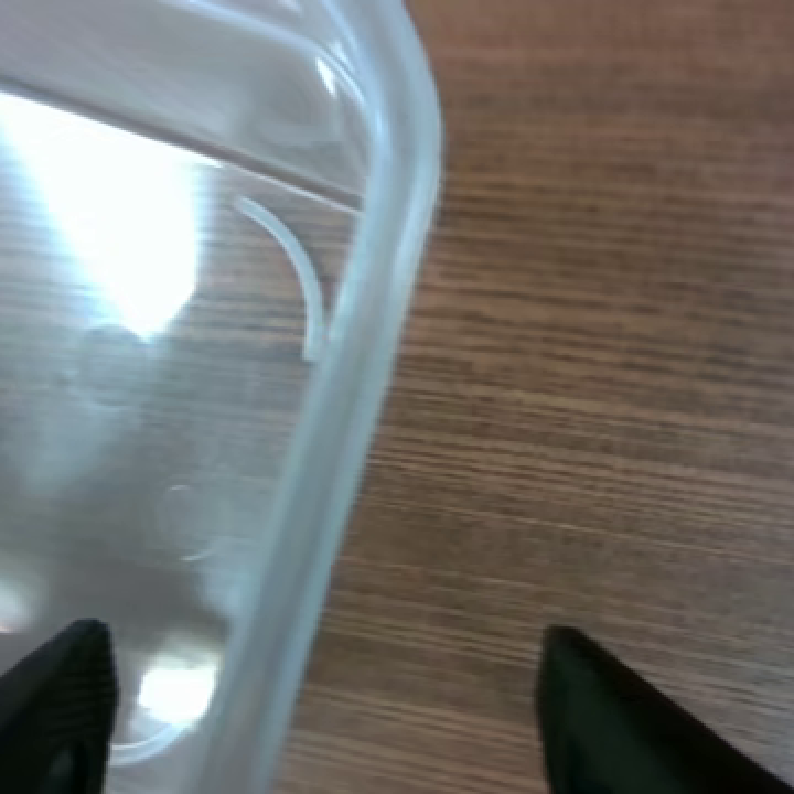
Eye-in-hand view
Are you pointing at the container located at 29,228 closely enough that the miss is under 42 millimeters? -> no
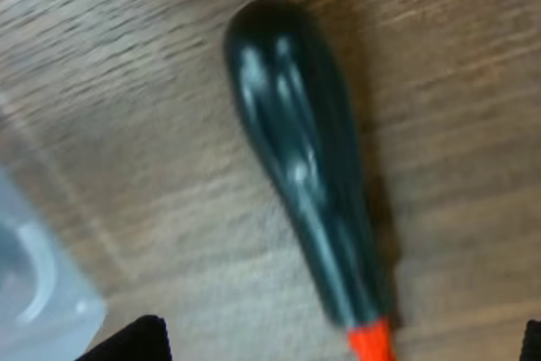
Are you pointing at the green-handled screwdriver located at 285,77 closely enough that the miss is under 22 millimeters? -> no
